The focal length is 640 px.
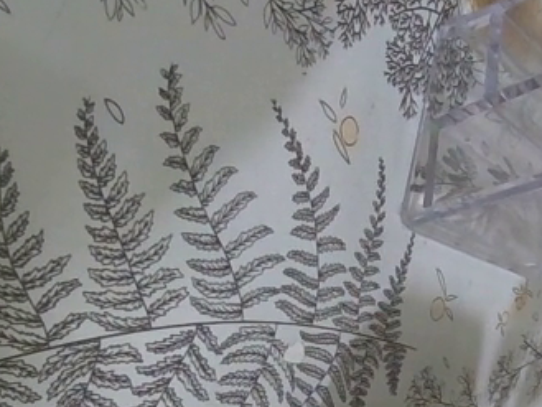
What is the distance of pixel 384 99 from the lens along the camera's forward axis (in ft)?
0.583

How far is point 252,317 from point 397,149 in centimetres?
6.8

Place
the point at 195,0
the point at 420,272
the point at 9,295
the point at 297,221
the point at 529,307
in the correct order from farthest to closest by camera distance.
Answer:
1. the point at 529,307
2. the point at 420,272
3. the point at 297,221
4. the point at 195,0
5. the point at 9,295

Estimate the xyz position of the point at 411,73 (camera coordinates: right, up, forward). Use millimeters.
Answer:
(40, 36, 186)

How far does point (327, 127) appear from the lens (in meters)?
0.161

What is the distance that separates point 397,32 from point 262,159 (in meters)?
0.061

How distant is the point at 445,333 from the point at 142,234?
0.413 ft

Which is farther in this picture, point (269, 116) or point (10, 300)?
point (269, 116)

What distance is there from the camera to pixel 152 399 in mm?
128

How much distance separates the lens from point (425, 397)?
0.206 meters

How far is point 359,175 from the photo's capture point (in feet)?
0.564

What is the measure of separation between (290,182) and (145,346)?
5.2cm

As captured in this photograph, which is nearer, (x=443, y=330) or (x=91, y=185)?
(x=91, y=185)

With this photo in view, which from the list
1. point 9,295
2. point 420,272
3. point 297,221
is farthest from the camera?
point 420,272

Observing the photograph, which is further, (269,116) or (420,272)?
(420,272)

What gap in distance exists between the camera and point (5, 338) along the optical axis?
10.7 centimetres

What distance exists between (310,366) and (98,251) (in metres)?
0.070

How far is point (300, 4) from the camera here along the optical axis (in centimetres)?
15.2

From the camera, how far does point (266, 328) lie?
0.493ft

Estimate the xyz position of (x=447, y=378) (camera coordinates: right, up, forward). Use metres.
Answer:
(0.061, -0.060, 0.215)

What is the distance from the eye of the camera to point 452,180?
7.96 inches

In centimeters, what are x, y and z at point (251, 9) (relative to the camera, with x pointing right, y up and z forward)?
(-0.4, 4.1, 14.2)

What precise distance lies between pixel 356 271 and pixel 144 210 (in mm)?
70
